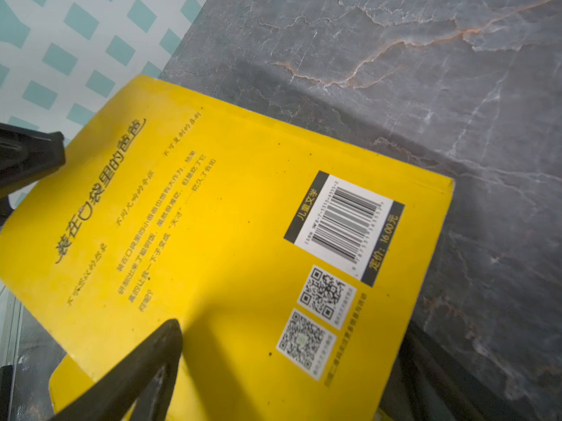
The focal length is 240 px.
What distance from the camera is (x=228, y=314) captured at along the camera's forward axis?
0.100 m

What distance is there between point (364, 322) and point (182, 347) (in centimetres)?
7.5

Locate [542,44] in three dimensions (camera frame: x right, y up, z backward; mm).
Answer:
(117, 69, -99)

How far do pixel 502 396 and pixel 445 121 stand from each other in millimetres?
108

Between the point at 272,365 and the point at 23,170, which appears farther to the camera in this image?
the point at 23,170

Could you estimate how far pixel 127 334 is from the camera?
0.366ft

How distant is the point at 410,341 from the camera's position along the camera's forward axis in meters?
0.084

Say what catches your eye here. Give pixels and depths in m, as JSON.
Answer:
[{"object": "barcode", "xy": [344, 225], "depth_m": 0.096}]

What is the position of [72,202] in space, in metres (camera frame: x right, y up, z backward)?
(-0.125, 0.005, -0.146)

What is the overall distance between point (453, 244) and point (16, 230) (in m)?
0.244

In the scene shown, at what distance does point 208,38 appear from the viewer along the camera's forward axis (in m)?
0.283

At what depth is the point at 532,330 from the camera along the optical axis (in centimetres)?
8.2

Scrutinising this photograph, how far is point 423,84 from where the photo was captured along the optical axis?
12.4 centimetres

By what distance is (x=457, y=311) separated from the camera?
3.73 inches

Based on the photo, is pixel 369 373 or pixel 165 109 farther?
pixel 165 109

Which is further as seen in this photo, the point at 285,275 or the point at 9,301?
the point at 9,301

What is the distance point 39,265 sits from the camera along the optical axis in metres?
0.138

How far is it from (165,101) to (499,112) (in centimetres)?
18.1
